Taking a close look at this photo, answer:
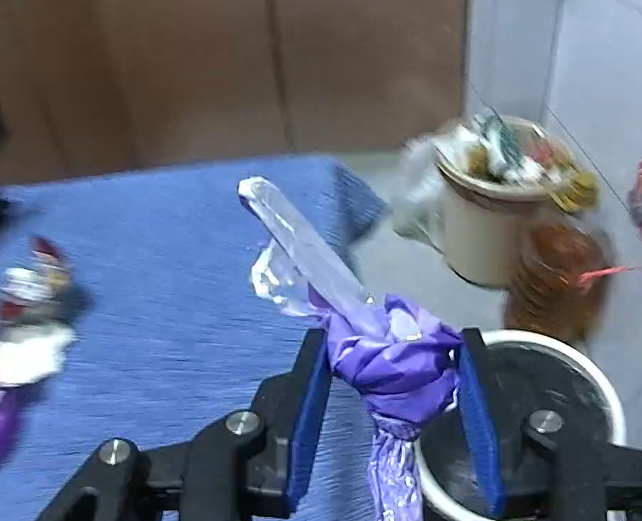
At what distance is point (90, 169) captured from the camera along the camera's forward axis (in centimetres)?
91.7

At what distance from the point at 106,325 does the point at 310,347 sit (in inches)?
10.11

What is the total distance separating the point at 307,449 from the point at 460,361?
48mm

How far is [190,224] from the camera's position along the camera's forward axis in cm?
38.1

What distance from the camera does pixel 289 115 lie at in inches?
41.89

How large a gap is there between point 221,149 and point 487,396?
3.774 feet

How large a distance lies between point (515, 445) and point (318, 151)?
111.6 cm

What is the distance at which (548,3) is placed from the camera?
2.136 feet

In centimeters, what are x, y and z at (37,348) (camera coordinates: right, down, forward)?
(-22.1, 7.1, 27.9)

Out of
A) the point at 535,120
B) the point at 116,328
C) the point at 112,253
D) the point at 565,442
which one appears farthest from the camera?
the point at 535,120

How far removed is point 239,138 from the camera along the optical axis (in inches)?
43.99

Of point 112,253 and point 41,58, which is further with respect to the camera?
point 41,58

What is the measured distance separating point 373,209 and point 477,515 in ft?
1.119

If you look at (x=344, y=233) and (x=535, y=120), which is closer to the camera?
(x=344, y=233)

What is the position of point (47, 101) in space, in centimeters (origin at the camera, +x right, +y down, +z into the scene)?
(-58.7, -30.8, 73.7)

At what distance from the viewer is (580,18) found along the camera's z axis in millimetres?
588

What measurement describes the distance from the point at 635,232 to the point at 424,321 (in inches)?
24.23

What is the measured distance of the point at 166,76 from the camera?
99.1 centimetres

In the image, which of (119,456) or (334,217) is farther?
(334,217)

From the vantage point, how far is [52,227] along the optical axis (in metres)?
0.413

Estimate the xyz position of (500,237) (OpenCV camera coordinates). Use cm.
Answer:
(32.1, -3.9, 73.4)

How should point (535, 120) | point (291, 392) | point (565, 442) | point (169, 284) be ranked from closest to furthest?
point (565, 442) < point (291, 392) < point (169, 284) < point (535, 120)

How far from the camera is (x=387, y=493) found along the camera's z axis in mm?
103
